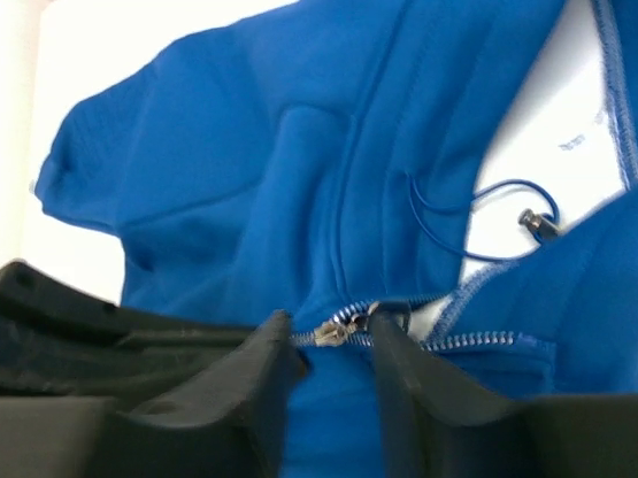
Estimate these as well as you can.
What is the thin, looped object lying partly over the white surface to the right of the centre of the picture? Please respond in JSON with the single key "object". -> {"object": "blue cord"}
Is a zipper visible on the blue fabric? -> Yes, a zipper is visible on the blue fabric.
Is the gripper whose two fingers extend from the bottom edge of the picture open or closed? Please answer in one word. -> Open
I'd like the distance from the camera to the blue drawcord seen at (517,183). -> 21.7 centimeters
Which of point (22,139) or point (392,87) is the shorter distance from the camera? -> point (392,87)
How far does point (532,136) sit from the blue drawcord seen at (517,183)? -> 2.4 centimeters
